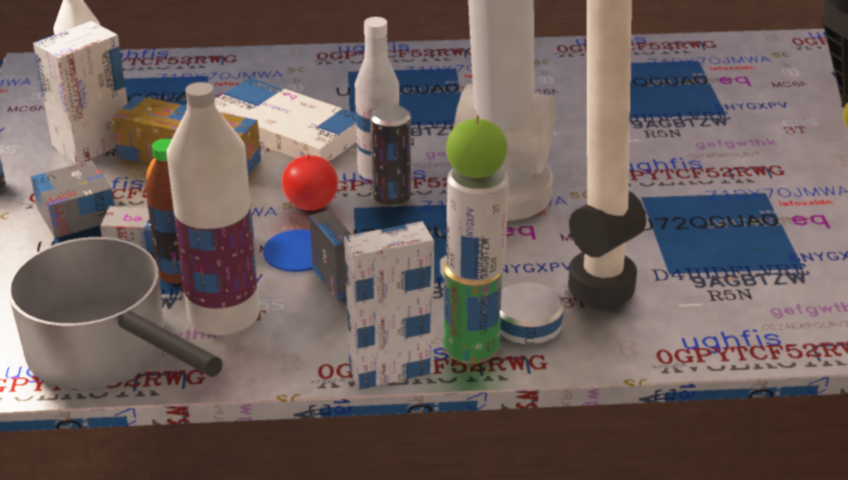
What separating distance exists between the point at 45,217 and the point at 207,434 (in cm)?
73.3

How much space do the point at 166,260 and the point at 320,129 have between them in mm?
372

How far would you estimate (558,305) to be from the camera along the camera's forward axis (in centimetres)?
160.7

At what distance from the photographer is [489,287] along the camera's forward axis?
4.957ft

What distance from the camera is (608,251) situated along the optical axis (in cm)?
160.9

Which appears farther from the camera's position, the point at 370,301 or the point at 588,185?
the point at 588,185

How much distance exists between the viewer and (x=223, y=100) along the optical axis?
202.4cm

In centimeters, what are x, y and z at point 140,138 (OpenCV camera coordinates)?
(-40.4, -14.5, 191.3)

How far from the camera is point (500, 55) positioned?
1666 mm

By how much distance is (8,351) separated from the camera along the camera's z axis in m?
1.591

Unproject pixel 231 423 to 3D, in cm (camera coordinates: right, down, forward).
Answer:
(-34.9, 33.3, 243.9)

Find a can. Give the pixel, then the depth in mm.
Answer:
[391,155], 1793 mm

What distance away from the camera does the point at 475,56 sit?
66.66 inches

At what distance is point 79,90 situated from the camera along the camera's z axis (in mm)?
1883

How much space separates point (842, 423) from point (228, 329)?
1312mm

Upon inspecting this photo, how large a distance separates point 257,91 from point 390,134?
1.163ft

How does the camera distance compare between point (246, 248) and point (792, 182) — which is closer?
point (246, 248)

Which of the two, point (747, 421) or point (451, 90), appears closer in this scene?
point (451, 90)
